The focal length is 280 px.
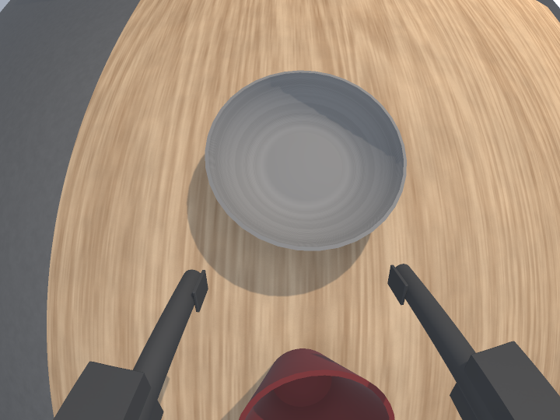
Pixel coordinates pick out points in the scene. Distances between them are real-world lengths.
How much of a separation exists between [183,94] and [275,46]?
0.132 m

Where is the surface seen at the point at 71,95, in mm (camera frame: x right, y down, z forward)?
(-1327, -732, 1369)

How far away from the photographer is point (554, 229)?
254mm

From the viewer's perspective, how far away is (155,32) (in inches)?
13.37

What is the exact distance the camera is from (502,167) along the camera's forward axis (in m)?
0.277

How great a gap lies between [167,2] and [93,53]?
1739 mm

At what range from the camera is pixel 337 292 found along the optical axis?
241 millimetres

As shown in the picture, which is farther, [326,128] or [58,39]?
[58,39]

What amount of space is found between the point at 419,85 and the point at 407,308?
266mm

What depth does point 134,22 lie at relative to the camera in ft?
1.152

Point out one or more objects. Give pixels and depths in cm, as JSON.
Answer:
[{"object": "bowl", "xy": [306, 160], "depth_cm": 27.2}, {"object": "cup", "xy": [315, 392], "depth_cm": 21.2}]

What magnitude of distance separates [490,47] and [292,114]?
40.7cm

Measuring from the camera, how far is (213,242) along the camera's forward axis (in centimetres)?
25.4

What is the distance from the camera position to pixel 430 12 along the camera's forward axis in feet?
1.184

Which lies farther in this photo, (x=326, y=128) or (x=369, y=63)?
(x=369, y=63)

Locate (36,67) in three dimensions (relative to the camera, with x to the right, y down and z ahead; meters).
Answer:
(-1.983, -1.161, 1.495)

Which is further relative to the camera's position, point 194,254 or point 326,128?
point 326,128

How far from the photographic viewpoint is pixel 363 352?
8.86 inches
